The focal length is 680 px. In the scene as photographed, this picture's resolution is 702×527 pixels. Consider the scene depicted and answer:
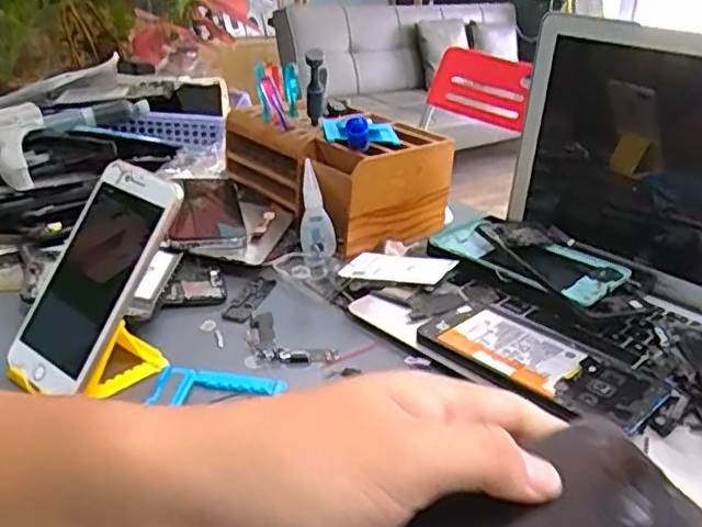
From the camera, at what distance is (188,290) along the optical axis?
0.57m

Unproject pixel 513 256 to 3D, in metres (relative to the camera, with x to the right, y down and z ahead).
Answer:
(0.142, -0.006, 0.596)

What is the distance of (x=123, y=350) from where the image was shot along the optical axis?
0.46 metres

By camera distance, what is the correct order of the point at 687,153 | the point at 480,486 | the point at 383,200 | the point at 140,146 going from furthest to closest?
the point at 687,153, the point at 140,146, the point at 383,200, the point at 480,486

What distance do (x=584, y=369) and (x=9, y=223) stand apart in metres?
0.51

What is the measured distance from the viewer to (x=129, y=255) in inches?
17.32

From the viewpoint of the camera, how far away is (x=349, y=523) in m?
0.22

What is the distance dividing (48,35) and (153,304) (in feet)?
2.42

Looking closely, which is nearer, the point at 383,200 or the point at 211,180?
the point at 383,200

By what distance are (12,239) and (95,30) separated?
0.65m

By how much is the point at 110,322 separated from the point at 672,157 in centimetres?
100.4

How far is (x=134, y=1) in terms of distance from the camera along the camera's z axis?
3.634ft

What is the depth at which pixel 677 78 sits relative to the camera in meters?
1.09

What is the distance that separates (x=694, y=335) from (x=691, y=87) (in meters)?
0.71

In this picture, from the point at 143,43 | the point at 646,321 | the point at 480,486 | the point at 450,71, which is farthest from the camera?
the point at 450,71

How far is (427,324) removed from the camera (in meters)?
0.52

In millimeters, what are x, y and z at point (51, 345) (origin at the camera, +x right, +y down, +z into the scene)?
(-204, 56, 465)

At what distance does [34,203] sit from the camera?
635 millimetres

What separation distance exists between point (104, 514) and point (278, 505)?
6.7 cm

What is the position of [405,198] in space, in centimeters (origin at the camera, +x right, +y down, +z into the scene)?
(5.3, -6.3, 66.1)

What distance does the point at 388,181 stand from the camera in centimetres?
64.0

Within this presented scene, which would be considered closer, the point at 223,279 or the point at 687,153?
the point at 223,279

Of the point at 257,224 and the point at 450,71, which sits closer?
the point at 257,224
